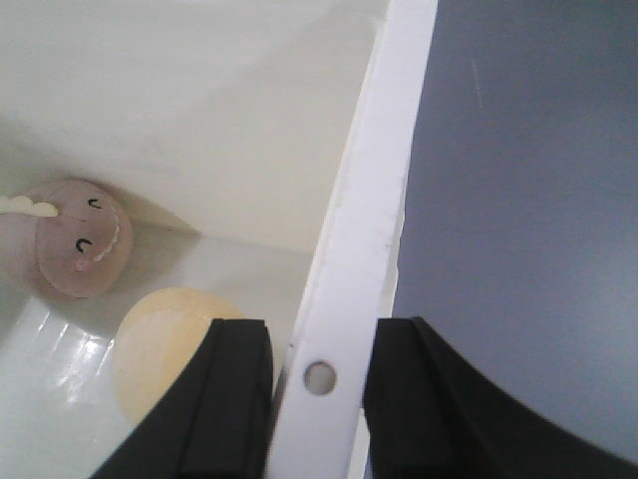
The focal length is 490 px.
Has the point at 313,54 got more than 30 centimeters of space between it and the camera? No
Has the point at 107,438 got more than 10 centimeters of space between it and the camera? Yes
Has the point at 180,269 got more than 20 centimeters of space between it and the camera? Yes
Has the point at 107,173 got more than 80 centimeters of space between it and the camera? No
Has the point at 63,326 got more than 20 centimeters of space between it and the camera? Yes
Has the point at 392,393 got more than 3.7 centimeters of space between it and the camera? Yes
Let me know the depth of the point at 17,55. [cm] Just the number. 23.3
